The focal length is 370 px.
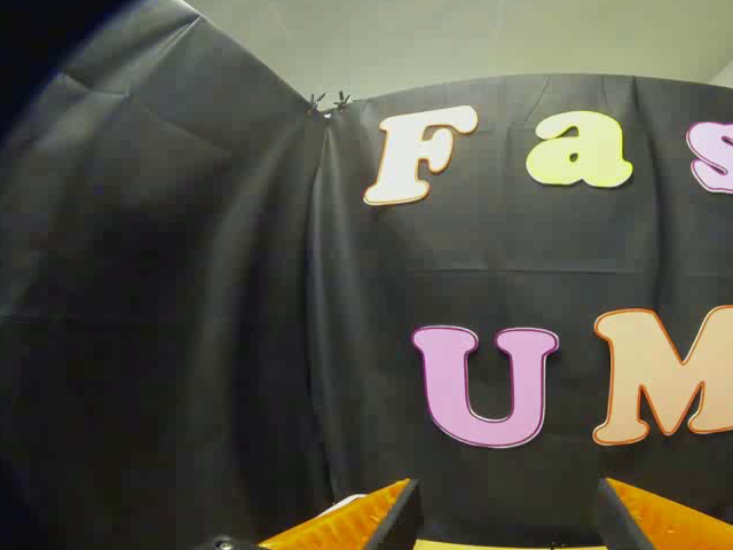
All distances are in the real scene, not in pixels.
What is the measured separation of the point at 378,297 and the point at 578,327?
435 millimetres

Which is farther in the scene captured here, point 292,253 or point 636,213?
point 292,253

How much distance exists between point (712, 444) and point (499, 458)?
45.0cm

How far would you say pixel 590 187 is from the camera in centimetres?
62.4

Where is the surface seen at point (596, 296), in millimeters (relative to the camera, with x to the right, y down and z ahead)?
(420, 38, 578)

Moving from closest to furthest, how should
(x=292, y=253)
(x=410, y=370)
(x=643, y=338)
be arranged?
(x=643, y=338) → (x=410, y=370) → (x=292, y=253)

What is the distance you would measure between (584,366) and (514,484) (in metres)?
0.327

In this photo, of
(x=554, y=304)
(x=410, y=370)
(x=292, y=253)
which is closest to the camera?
(x=554, y=304)

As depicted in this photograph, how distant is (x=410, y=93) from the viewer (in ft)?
3.124

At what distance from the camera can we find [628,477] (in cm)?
46.7

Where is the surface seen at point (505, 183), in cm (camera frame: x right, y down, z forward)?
(28.2, -22.9, 72.3)

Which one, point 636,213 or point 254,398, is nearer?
point 636,213

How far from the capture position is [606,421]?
516 millimetres

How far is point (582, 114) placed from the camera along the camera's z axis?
2.179 feet

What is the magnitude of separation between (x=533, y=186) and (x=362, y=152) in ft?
1.550

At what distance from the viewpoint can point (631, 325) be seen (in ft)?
1.708

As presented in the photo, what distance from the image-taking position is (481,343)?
2.231 ft

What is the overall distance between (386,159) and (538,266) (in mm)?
501

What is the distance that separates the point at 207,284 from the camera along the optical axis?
0.660m

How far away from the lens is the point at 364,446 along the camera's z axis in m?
0.779

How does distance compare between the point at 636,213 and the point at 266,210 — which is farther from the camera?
the point at 266,210

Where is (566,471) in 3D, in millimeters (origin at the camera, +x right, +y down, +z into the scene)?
(364, 445, 543)

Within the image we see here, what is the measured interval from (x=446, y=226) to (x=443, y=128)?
308 millimetres
